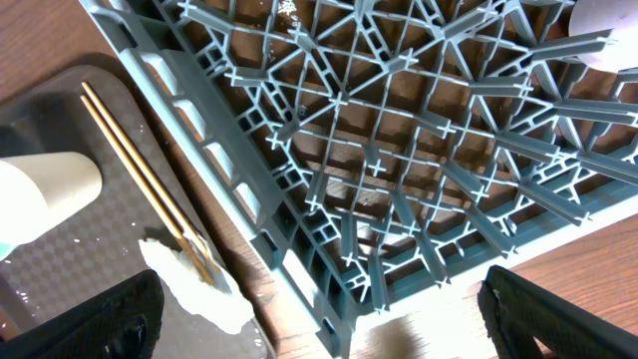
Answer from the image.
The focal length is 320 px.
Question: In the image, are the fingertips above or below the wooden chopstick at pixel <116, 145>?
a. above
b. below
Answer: b

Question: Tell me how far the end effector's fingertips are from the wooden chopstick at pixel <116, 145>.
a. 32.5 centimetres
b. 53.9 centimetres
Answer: a

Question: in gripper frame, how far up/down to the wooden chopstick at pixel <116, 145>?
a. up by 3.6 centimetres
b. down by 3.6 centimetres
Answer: b

